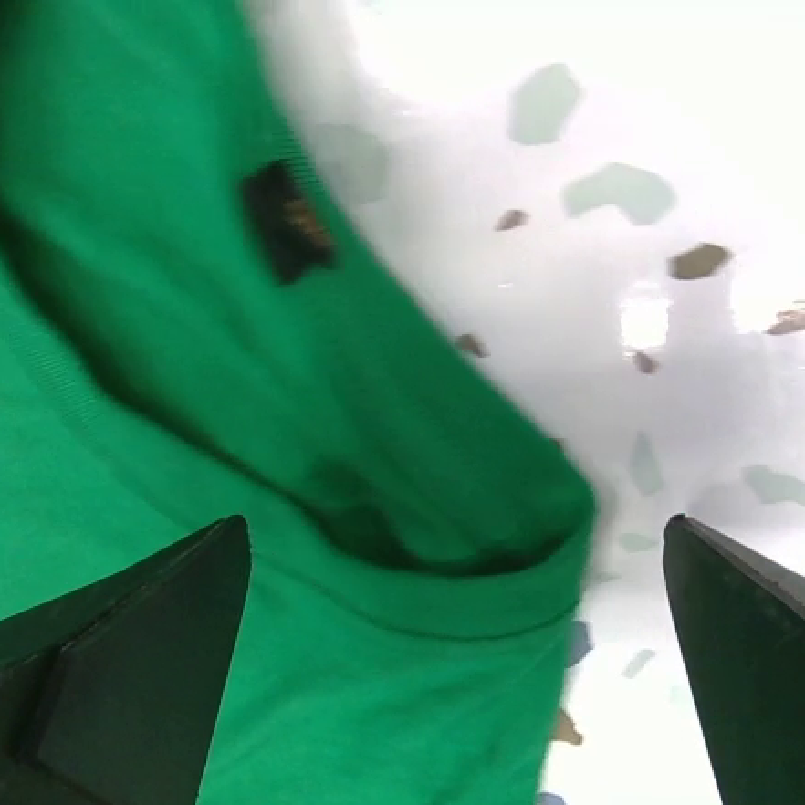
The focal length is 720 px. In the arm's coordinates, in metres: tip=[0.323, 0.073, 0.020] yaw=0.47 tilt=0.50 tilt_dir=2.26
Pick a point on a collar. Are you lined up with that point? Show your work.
Collar: pixel (466, 585)
Going straight down, the gripper lands at: (461, 512)
Error right in the image ≈ 0.001 m
Error up in the image ≈ -0.017 m
Image right, in the arm's axes = (cos(yaw), sin(yaw)) = (cos(0.47), sin(0.47)) = (0.892, 0.453)
Image up, in the arm's axes = (-sin(yaw), cos(yaw)) = (-0.453, 0.892)
Move = error right × image right + error up × image up = 0.001 × (0.892, 0.453) + (-0.017) × (-0.453, 0.892) = (0.009, -0.015) m
Goal = tip + move = (0.323, 0.073) + (0.009, -0.015) = (0.332, 0.058) m
Length of the move = √(0.009² + (-0.015)²) = 0.017 m
Lined up (within 0.02 m)? 0.017 < 0.02, so yes
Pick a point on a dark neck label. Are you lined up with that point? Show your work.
Dark neck label: pixel (287, 219)
Going straight down, the gripper lands at: (461, 512)
Error right in the image ≈ -0.031 m
Error up in the image ≈ 0.062 m
Image right, in the arm's axes = (cos(yaw), sin(yaw)) = (cos(0.47), sin(0.47)) = (0.892, 0.453)
Image up, in the arm's axes = (-sin(yaw), cos(yaw)) = (-0.453, 0.892)
Move = error right × image right + error up × image up = -0.031 × (0.892, 0.453) + 0.062 × (-0.453, 0.892) = (-0.056, 0.041) m
Goal = tip + move = (0.323, 0.073) + (-0.056, 0.041) = (0.267, 0.114) m
Length of the move = √((-0.056)² + 0.041²) = 0.069 m
Lined up (within 0.02 m)? 0.069 ≥ 0.02, so no
